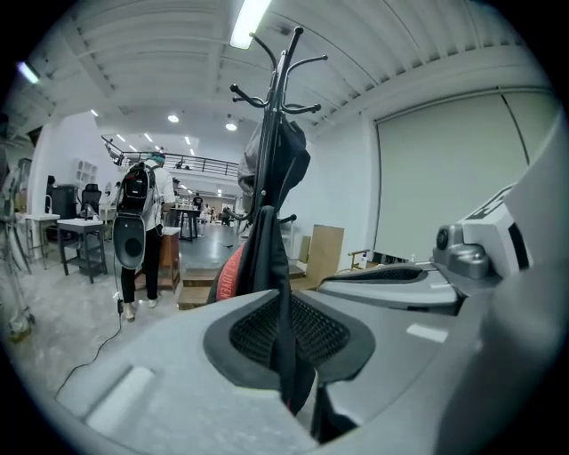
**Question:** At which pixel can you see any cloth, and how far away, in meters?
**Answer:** x=267, y=258, 0.2 meters

